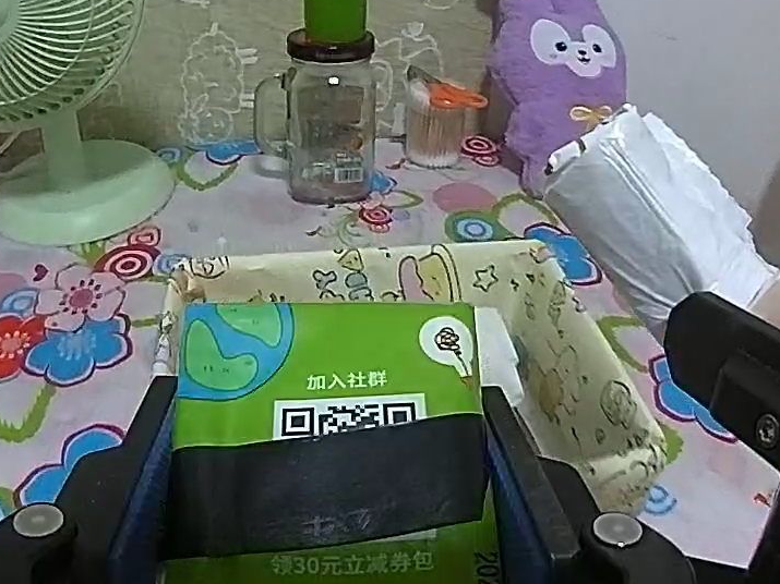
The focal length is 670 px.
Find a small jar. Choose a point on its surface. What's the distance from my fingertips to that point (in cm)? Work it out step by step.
Where the fingertips would meet: at (321, 396), depth ≈ 13.1 cm
Small jar: at (435, 132), depth ≈ 61.9 cm
Forward = object depth − fingertip depth = 61.9 − 13.1 = 48.8 cm
Right of the fingertips ≈ 10.6 cm
Down from the fingertips ≈ -11.8 cm
Straight-line distance = √(forward² + right² + down²) = √(48.8² + 10.6² + (-11.8)²) = 51.3 cm
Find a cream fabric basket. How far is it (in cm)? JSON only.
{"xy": [589, 376], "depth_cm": 27.5}
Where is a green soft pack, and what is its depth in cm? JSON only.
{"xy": [333, 507], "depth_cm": 9.0}
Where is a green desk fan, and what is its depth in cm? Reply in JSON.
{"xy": [4, 37], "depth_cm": 38.9}
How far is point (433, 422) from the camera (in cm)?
9.8
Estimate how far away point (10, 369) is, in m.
0.392
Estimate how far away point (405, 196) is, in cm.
58.5
